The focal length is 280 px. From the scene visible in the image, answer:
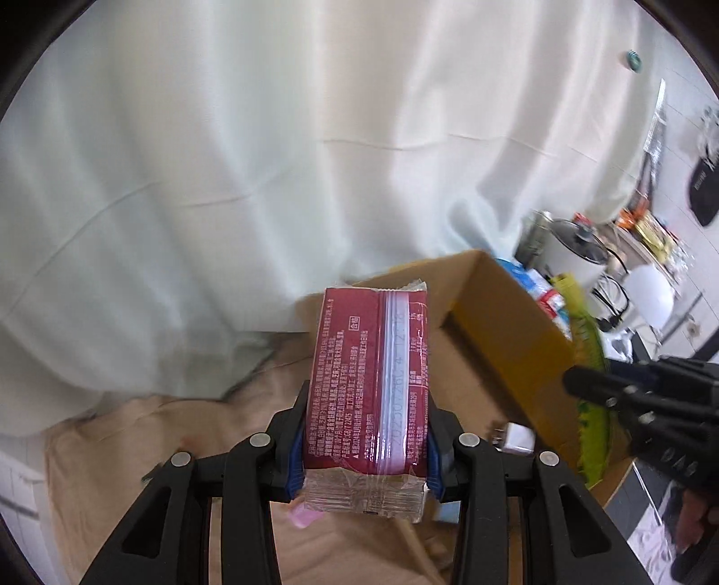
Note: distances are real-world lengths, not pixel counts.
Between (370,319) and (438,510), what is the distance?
28.7 cm

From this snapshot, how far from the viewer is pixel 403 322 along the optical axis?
0.097 metres

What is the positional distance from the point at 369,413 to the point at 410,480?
26 millimetres

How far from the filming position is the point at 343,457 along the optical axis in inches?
3.09

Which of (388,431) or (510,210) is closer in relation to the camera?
(388,431)

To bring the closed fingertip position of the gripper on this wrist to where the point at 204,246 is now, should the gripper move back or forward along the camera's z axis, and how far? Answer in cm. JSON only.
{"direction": "forward", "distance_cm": 6.3}

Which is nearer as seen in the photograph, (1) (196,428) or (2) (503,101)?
(2) (503,101)

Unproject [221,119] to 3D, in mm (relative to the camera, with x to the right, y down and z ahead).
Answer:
(-93, -128, 129)

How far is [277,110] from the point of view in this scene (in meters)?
0.162

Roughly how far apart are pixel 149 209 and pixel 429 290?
345mm

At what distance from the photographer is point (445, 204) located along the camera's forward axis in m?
0.412

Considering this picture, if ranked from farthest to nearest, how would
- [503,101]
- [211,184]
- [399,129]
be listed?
[503,101], [399,129], [211,184]

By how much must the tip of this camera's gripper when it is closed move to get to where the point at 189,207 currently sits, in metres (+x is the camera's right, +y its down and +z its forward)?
(-0.125, -0.111, 0.028)

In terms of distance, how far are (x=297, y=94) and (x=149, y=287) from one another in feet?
0.833

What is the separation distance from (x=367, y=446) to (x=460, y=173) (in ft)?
1.312

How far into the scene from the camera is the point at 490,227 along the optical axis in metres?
0.455

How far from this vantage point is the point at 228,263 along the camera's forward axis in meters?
0.221

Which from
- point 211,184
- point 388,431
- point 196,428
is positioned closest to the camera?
point 388,431

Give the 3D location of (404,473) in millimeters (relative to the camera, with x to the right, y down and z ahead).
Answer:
(13, 49, 76)

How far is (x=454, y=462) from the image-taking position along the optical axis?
0.071m

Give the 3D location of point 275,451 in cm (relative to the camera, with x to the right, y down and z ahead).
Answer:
(-2.6, 4.1, 7.3)

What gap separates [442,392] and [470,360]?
0.251ft

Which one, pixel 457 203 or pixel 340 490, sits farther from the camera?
pixel 457 203

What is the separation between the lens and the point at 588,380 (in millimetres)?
115

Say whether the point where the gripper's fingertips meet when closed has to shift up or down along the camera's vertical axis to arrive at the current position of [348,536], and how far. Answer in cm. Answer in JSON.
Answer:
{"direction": "down", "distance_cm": 23.4}

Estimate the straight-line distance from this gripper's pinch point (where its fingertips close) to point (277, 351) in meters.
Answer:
0.311

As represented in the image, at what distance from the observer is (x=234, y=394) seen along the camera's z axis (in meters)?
0.365
